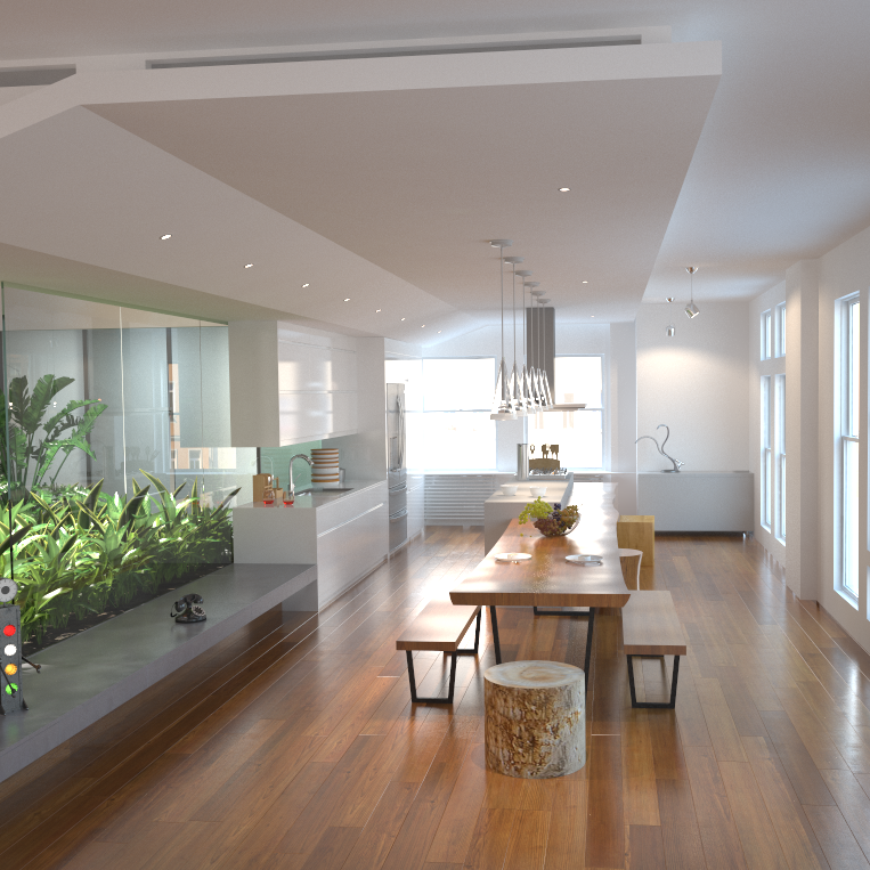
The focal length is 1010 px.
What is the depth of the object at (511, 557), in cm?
598.1
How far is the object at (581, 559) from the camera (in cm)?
588.6
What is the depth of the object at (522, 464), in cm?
981.6
